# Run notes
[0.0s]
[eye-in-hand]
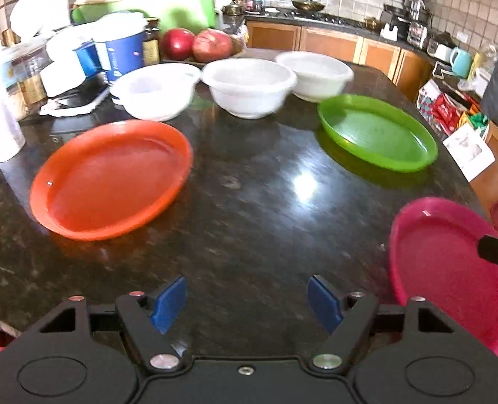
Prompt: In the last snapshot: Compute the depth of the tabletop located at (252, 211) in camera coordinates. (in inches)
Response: 10.1 in

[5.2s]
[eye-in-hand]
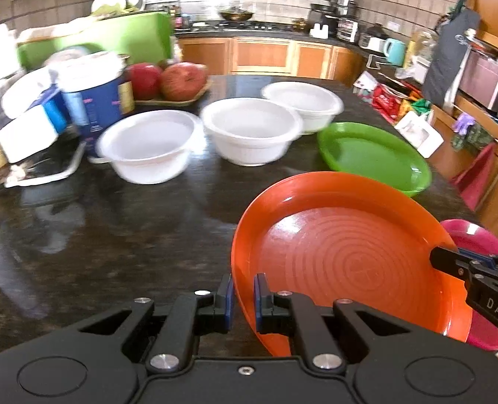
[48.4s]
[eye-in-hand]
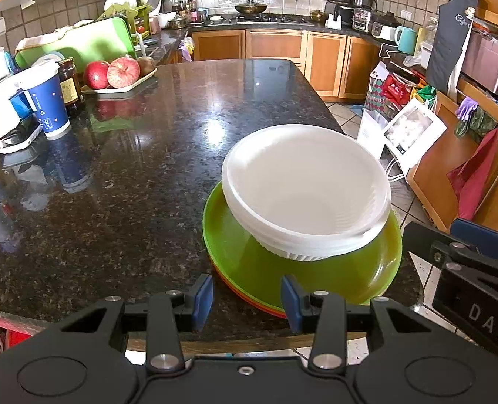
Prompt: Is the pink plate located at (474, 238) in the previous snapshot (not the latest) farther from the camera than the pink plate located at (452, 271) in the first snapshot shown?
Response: yes

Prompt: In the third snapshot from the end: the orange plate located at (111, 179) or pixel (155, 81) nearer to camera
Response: the orange plate located at (111, 179)

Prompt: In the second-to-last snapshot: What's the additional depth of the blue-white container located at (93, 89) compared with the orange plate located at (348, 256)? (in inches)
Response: 3.5 in

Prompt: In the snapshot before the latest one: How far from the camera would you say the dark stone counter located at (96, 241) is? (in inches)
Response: 10.2 in

